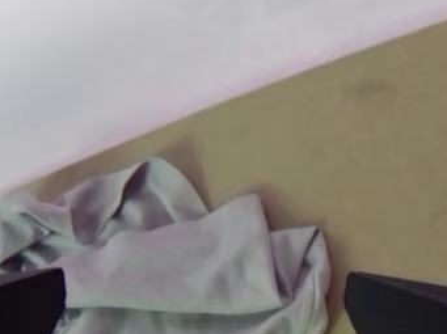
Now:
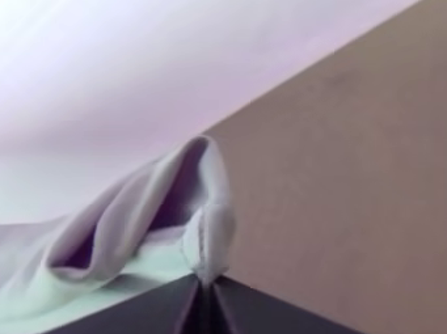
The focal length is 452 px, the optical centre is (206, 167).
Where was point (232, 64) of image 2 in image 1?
[231, 43]
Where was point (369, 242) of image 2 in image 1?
hidden
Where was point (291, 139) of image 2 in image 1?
[296, 154]
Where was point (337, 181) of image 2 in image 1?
[354, 223]
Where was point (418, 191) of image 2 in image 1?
out of view
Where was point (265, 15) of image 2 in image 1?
out of view
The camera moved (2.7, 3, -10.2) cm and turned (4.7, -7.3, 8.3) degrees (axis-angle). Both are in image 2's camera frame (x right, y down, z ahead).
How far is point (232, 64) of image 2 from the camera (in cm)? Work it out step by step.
In image 1: (231, 43)
Lens distortion: too large to triangulate
Depth ≈ 47.0 cm
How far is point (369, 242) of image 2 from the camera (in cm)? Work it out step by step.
In image 1: hidden, so can't triangulate
Depth ≈ 31.8 cm
